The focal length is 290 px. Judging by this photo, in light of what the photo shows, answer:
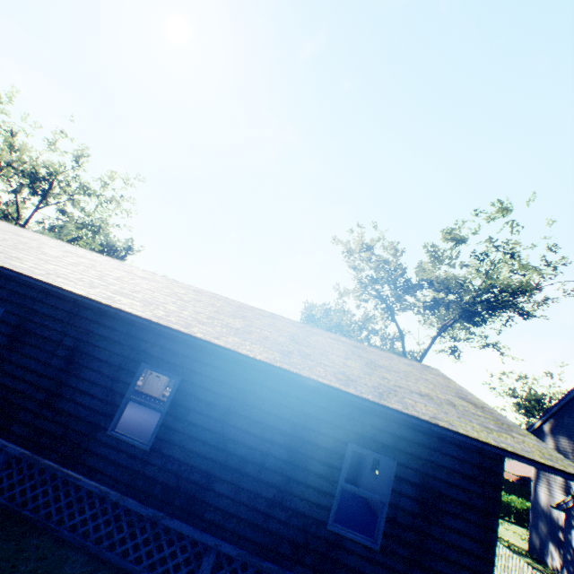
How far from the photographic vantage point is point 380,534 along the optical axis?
18.3 feet

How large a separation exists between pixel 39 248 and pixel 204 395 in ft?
27.1

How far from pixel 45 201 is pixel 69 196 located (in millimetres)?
3521

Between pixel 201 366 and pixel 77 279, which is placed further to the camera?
pixel 77 279

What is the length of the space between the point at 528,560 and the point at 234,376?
2139cm

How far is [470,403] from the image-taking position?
736cm

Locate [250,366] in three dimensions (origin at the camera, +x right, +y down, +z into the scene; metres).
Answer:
(-0.85, 1.85, 6.68)

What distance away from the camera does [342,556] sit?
5.48m

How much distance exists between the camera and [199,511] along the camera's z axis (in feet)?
19.0

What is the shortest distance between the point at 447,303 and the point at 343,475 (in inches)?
905

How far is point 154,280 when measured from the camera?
11.0 m

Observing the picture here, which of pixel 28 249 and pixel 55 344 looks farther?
pixel 28 249

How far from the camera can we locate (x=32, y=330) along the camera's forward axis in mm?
7094

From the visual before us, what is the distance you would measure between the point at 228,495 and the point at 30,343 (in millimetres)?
5919

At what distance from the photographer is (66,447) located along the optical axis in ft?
20.4

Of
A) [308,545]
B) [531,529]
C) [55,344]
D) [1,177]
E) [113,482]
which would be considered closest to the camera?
[308,545]

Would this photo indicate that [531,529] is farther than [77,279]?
Yes

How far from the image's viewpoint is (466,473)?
5883 mm

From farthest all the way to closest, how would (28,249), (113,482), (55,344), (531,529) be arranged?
(531,529), (28,249), (55,344), (113,482)

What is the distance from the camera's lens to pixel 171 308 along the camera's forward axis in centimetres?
721

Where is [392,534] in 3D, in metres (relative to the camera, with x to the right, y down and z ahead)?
(2.05, 4.82, 5.57)

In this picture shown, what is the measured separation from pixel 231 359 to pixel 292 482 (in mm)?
2844

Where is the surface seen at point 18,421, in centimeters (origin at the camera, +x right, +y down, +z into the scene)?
(-600, 301, 641)
